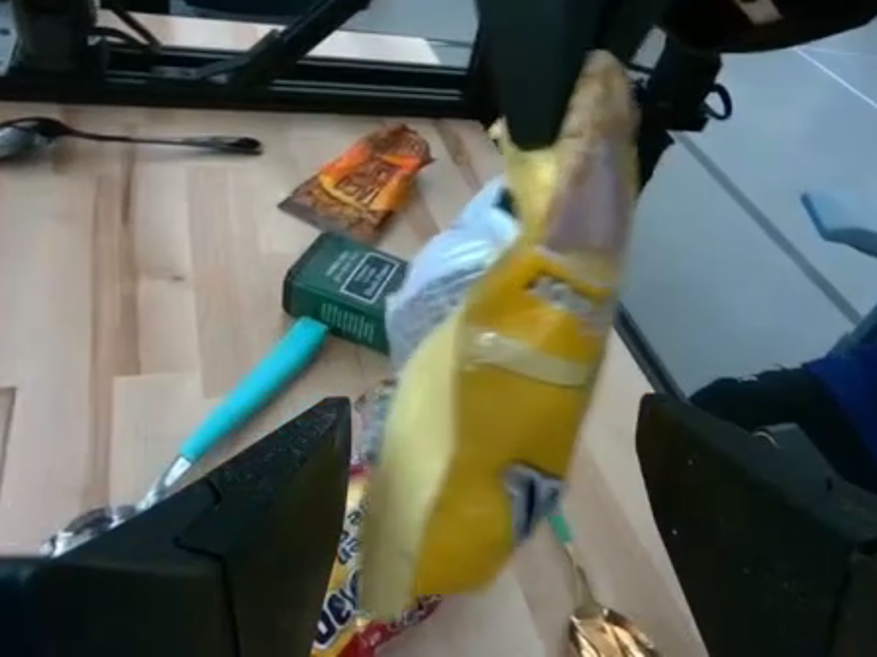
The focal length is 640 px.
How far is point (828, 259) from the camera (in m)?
2.160
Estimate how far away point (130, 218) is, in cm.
42.1
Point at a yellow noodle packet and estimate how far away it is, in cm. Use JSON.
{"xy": [497, 375], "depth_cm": 10.1}
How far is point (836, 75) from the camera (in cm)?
306.1
